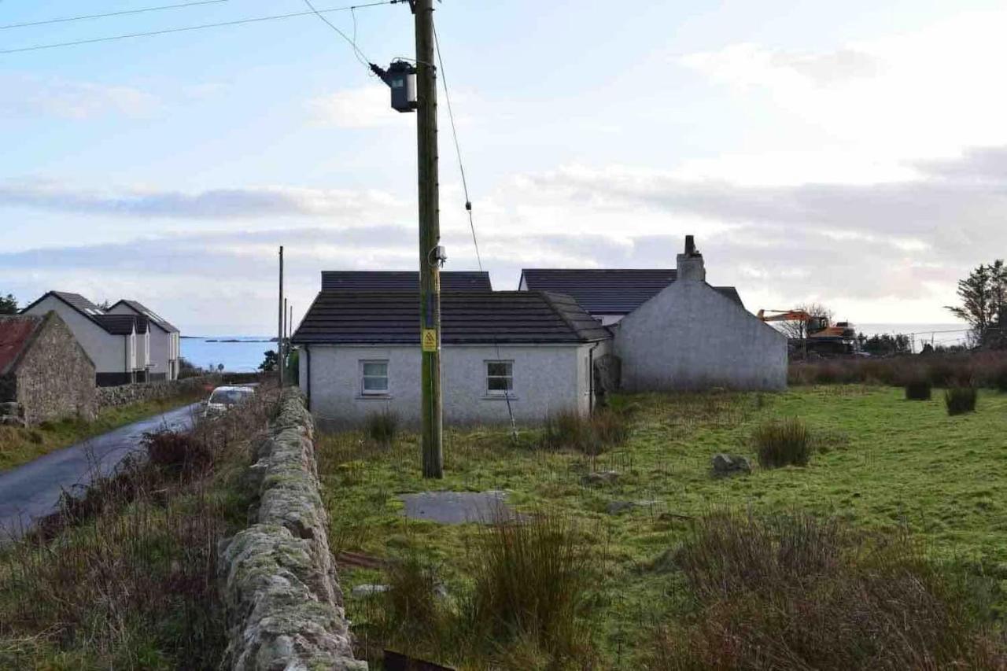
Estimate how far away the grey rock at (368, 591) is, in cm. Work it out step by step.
Edge pixels: (352, 590), (388, 590)
Real size ≈ 25.9 cm
Apparent size = 388 - 352 = 36 px
Focal length ≈ 1000 px
Depth = focal length * real size / apparent size = 1000 * 25.9 / 36 = 719.4 cm
